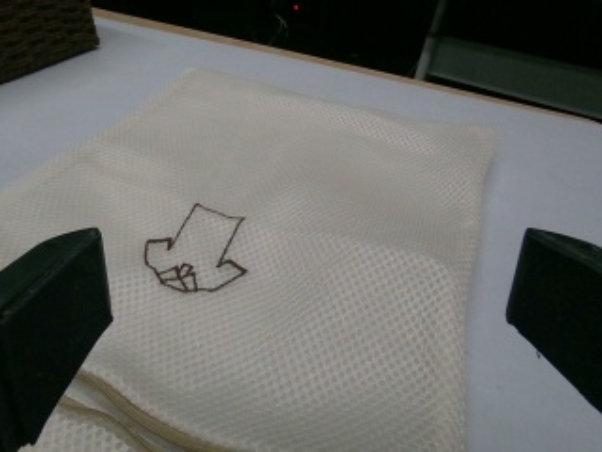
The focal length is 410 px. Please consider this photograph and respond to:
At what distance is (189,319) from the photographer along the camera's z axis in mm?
196

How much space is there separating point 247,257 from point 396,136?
0.177m

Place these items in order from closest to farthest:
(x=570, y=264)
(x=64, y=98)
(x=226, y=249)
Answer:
(x=570, y=264), (x=226, y=249), (x=64, y=98)

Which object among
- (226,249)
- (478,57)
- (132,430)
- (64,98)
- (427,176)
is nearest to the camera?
(132,430)

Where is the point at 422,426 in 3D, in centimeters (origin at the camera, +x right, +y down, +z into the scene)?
(4.7, 7.8, 16.3)

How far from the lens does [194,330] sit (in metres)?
0.192

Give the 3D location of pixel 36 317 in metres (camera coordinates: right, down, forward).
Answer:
(-0.043, 0.015, 0.064)

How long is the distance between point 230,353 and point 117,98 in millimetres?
293

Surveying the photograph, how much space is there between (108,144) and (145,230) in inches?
4.55

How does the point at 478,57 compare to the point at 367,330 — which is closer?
the point at 367,330

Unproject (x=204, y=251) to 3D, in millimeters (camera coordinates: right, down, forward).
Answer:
(-56, 14, 230)

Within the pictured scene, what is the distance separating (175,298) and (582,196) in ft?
0.971

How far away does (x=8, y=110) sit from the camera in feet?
1.119

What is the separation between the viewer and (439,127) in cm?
34.6

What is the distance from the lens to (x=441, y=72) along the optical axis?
1556mm

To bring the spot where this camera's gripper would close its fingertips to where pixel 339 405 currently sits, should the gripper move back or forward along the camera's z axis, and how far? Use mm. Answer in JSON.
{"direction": "forward", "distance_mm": 54}

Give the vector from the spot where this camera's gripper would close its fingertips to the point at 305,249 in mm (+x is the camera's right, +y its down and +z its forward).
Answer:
(2, 7, 125)

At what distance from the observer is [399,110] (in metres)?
0.397

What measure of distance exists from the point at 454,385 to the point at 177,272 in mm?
144

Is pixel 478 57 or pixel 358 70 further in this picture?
pixel 478 57

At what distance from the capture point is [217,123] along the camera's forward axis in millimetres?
342

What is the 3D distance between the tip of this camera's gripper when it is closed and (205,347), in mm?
99

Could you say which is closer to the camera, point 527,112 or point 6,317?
point 6,317

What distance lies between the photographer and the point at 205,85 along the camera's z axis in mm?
399

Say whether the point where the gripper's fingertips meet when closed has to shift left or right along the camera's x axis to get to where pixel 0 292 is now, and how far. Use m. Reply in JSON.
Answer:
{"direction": "left", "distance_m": 0.048}

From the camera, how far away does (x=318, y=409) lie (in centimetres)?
16.5

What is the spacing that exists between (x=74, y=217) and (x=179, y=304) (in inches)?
3.65
